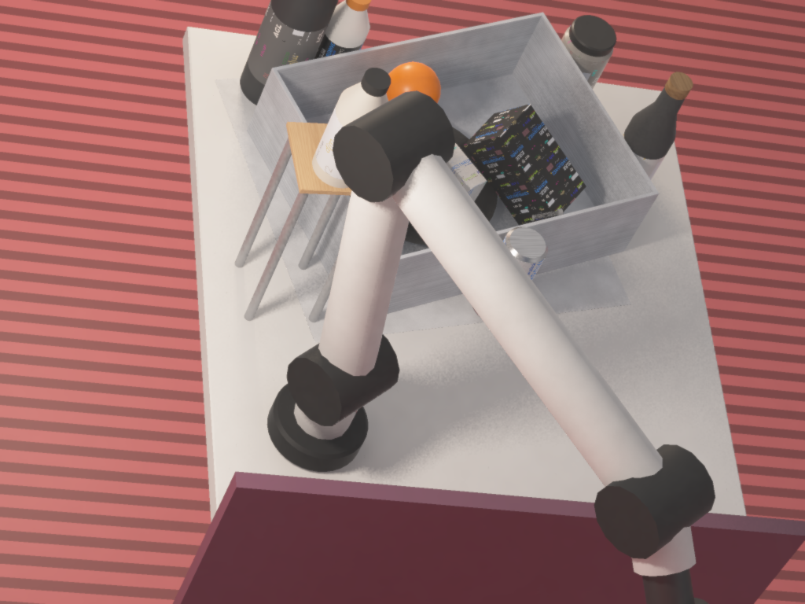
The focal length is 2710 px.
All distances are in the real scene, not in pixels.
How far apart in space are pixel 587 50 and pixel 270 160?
1.415 feet

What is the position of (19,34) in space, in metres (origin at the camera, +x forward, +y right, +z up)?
(4.416, -0.625, 0.437)

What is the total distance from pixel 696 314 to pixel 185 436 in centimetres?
97.4

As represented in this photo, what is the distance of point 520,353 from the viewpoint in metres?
2.766

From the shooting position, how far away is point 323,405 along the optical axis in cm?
298.6

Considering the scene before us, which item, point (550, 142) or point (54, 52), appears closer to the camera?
point (550, 142)

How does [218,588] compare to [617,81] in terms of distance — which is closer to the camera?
[218,588]

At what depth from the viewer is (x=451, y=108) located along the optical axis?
11.378 feet

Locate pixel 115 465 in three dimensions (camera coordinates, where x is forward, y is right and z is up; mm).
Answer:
(3982, -423, -241)

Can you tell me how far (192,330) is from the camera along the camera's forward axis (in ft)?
13.683

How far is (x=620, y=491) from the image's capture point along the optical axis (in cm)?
275.8

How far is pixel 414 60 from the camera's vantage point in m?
3.390

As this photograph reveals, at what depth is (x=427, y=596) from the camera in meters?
3.122

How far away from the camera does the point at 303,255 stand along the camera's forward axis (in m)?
3.225

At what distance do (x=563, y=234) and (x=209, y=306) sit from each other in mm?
448

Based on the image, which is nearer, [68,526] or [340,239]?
[340,239]

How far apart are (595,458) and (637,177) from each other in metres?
0.663
